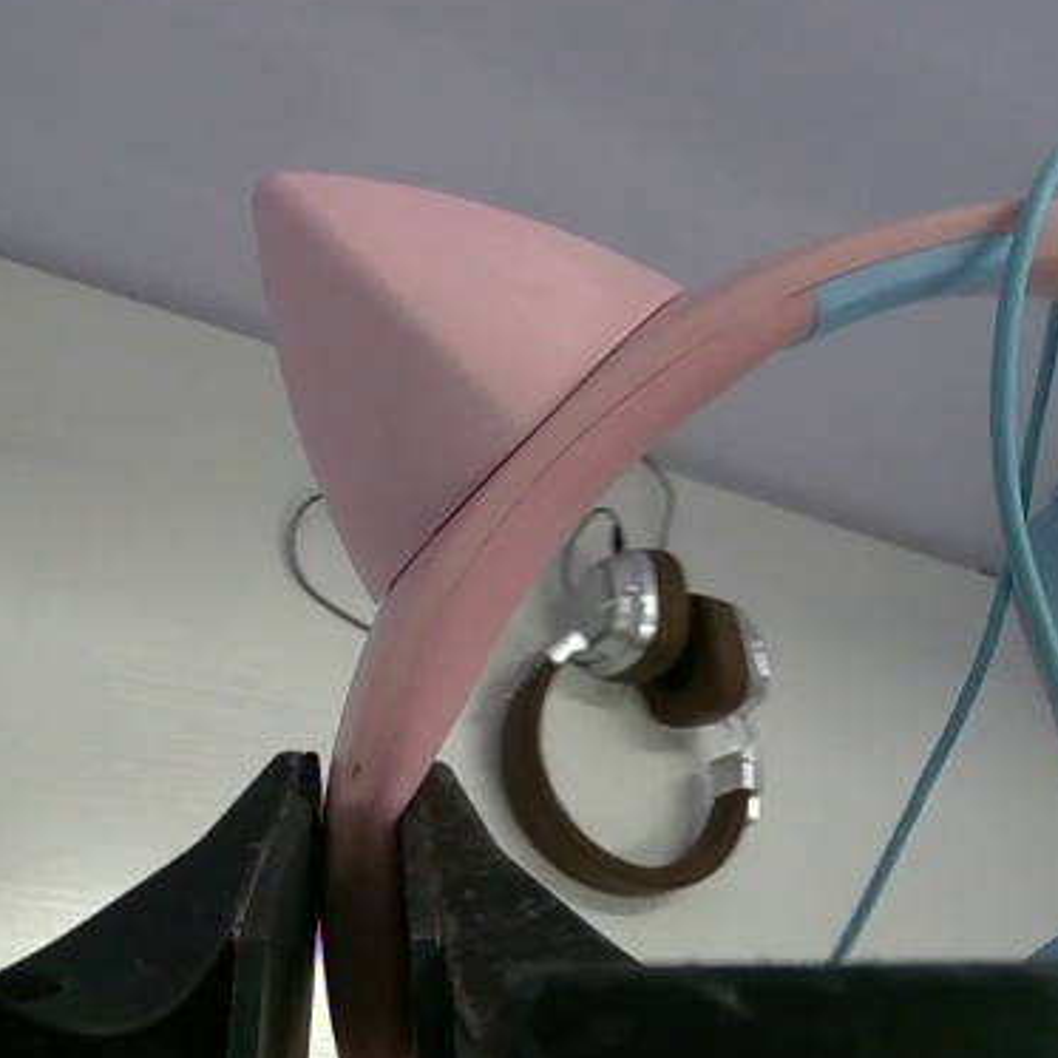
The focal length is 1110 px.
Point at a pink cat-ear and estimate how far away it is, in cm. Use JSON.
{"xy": [438, 321], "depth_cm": 11.8}
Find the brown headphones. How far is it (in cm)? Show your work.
Pixel: (685, 648)
Opposite edges: (533, 664), (759, 796)
Size in pixels = √((759 - 533)² + (796 - 664)²) = 262 px
Actual size ≈ 15.1 cm
Distance = focal length × actual size / size in pixels = 1110 × 15.1 / 262 = 64.0 cm
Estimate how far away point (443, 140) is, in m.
0.56
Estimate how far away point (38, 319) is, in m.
0.59
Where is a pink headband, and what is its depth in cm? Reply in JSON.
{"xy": [489, 364], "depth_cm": 11.6}
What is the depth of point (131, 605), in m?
0.54
